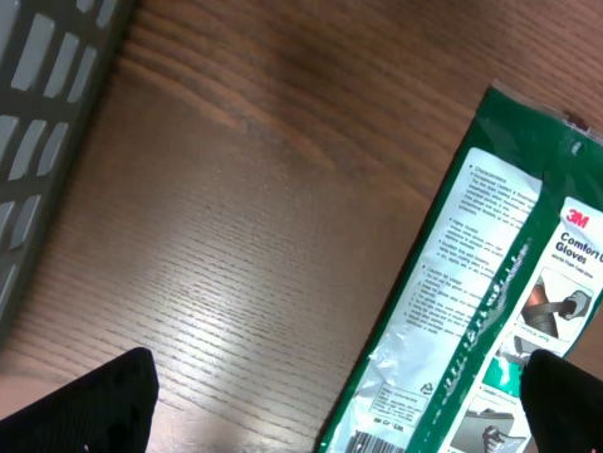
**So how far away from us is the surface at (582, 404) in this picture? In cm, please.**
6.4 cm

**What's the depth to the surface at (260, 324)? In cm, please.**
26.0 cm

**What depth would a depth sensor at the camera report for the surface at (518, 257)? In cm, please.**
24.5 cm

**In three-dimensional space, how far apart are the surface at (373, 103) and the surface at (260, 324)? In cm, please.**
15.3 cm

